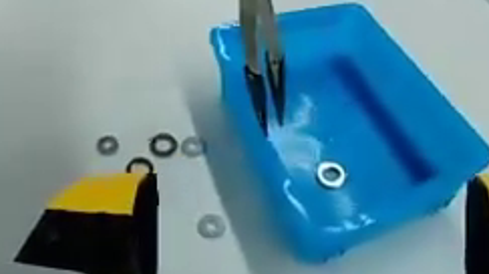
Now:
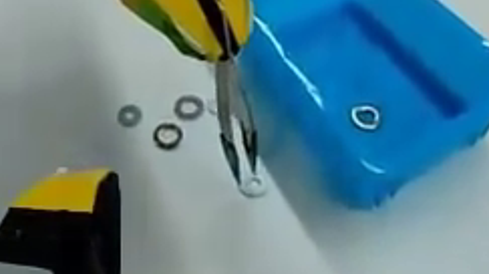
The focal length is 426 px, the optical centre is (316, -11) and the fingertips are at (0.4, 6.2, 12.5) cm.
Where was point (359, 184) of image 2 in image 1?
[313, 240]
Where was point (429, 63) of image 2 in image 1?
[405, 125]
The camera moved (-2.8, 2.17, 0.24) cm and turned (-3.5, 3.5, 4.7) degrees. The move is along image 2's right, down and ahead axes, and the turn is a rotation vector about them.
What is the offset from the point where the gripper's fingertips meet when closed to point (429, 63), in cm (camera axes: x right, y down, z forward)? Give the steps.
Match in image 1: (405, 125)
Lens distortion: small
With the camera's turn undone = (405, 125) rotated by (3.5, -3.5, -4.7) degrees = (386, 89)
Parallax in x = 386 - 429 = -43 px
Pixels from centre = 386 - 316 = 70 px
Depth = (focal length * move right - pixels from centre * move ahead) / parallax = (426 * (-2.8) - 70 * 0.24) / (-43) = (-1192.8 - 16.8) / (-43) = -1209.6 / (-43) = 28.1 cm
Right of the camera ≈ 7.7 cm
Down from the camera ≈ 5.1 cm
Offset = (right, down, depth) - fingertips = (7.7, 5.1, 28.1) - (0.4, 6.2, 12.5) = (7.3, -1.1, 15.6) cm
Is that point where the fingertips would close? no
